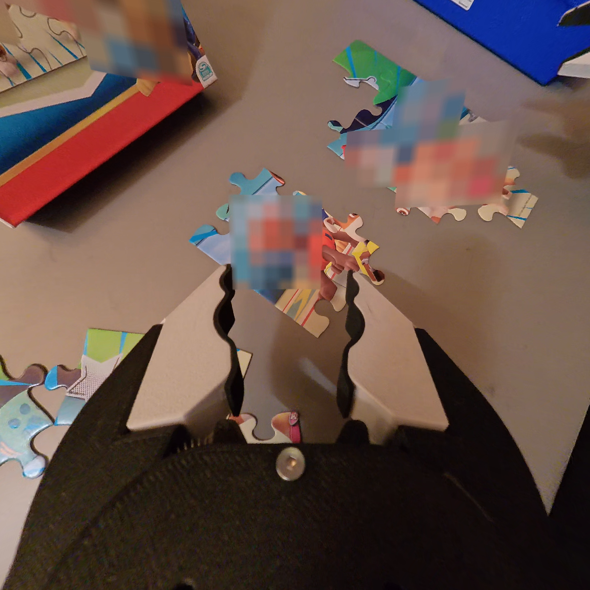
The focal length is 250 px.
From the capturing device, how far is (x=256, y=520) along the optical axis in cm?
4.3

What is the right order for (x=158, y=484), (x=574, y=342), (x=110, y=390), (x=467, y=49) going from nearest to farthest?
(x=158, y=484) → (x=110, y=390) → (x=574, y=342) → (x=467, y=49)

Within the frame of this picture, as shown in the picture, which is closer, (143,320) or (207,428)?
(207,428)

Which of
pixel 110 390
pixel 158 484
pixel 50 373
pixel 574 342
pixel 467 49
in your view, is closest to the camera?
pixel 158 484

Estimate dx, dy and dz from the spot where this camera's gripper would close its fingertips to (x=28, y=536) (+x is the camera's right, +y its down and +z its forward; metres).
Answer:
(-0.046, 0.056, -0.110)

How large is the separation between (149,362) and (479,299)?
22.1 centimetres

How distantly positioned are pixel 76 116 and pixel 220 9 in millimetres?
211

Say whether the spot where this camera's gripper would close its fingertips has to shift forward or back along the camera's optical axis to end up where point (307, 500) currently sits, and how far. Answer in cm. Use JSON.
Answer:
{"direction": "back", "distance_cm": 10.7}

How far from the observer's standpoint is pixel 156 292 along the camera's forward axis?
17.3cm

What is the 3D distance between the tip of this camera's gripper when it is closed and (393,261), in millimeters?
89

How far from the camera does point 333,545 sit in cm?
4.0

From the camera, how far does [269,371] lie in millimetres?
166

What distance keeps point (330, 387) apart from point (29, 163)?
23.1cm

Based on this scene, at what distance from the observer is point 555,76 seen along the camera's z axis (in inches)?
10.48

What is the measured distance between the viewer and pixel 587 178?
233 mm

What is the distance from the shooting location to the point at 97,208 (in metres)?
0.18

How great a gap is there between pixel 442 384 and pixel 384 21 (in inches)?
14.90

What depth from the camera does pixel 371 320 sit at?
95 mm

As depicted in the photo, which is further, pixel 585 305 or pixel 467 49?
pixel 467 49

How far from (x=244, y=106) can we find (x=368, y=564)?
0.28 metres

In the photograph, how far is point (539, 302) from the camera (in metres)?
0.20

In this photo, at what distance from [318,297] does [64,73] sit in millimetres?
204

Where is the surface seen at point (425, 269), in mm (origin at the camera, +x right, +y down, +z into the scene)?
(102, -20, 195)

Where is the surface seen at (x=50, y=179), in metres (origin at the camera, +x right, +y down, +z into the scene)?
(-0.154, -0.073, 0.156)

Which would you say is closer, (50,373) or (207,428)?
(207,428)

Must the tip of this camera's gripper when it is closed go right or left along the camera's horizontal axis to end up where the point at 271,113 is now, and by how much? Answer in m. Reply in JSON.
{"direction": "left", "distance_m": 0.021}

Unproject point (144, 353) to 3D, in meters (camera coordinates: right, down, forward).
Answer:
(-0.048, 0.019, 0.080)
